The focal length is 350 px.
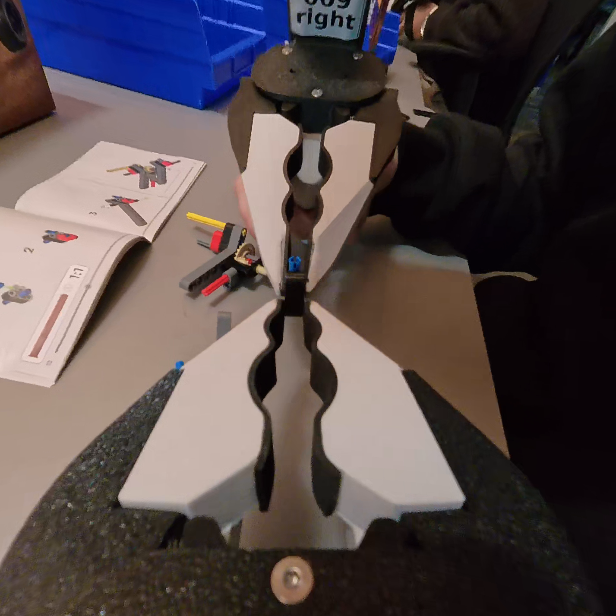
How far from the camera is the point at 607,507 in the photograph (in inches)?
7.14

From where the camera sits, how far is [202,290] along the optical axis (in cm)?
22.4

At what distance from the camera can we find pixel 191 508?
0.06 m

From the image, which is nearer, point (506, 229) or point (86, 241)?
point (86, 241)

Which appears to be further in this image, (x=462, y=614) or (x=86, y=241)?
(x=86, y=241)

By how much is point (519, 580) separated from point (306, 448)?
0.13m

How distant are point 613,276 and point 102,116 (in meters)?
0.48

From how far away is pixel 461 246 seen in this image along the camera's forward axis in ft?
1.07

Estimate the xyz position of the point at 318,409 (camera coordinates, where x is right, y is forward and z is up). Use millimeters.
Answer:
(5, 192, -59)

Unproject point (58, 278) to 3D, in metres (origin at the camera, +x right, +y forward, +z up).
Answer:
(-0.148, 0.203, 0.017)

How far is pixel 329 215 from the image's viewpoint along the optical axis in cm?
16.4

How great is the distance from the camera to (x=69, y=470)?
0.07 m

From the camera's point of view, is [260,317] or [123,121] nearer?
[260,317]

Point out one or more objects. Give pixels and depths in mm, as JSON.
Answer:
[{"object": "part-built assembly", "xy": [226, 257], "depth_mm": 249}, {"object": "open instruction booklet", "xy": [29, 276], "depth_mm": 200}]

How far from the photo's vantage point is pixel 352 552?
5.0 centimetres

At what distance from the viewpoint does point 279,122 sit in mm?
191

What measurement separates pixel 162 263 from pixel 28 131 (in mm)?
233

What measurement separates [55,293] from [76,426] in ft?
0.27
